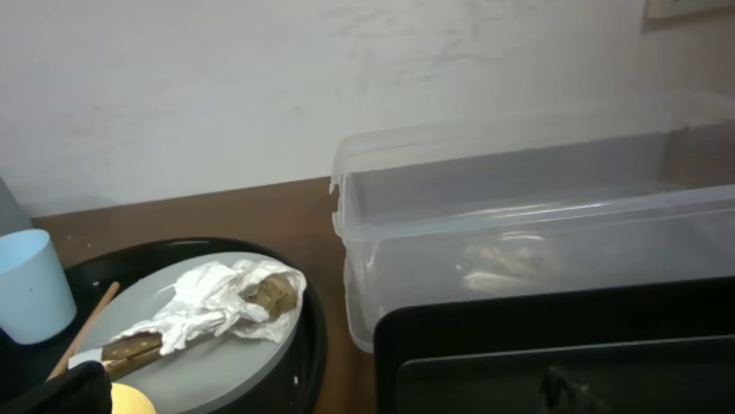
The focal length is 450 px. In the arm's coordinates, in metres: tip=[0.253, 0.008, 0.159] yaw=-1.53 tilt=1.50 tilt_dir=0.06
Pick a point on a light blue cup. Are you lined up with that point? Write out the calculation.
Light blue cup: at (10, 272)
Where the gripper would land if it went straight down: below the image
Gap right in the image ≈ -0.272 m
Gap up in the image ≈ 0.226 m
Image right, in the arm's axes = (cos(yaw), sin(yaw)) = (cos(-1.53), sin(-1.53)) = (0.041, -0.999)
Image up, in the arm's axes = (-sin(yaw), cos(yaw)) = (0.999, 0.041)
Move = gap right · image right + gap up · image up = -0.272 · (0.041, -0.999) + 0.226 · (0.999, 0.041) = (0.215, 0.281) m
Goal = tip + move = (0.253, 0.008) + (0.215, 0.281) = (0.468, 0.289) m
Distance to move = √(0.215² + 0.281²) = 0.354 m
Lined up (within 0.02 m)? 0.354 ≥ 0.02, so no
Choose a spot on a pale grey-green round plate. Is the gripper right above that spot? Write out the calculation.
Pale grey-green round plate: at (206, 374)
Where the gripper would land if it went straight down: below the image
Gap right in the image ≈ -0.118 m
Gap up in the image ≈ 0.171 m
Image right, in the arm's axes = (cos(yaw), sin(yaw)) = (cos(-1.53), sin(-1.53)) = (0.041, -0.999)
Image up, in the arm's axes = (-sin(yaw), cos(yaw)) = (0.999, 0.041)
Move = gap right · image right + gap up · image up = -0.118 · (0.041, -0.999) + 0.171 · (0.999, 0.041) = (0.166, 0.125) m
Goal = tip + move = (0.253, 0.008) + (0.166, 0.125) = (0.419, 0.133) m
Distance to move = √(0.166² + 0.125²) = 0.208 m
Lined up (within 0.02 m)? 0.208 ≥ 0.02, so no
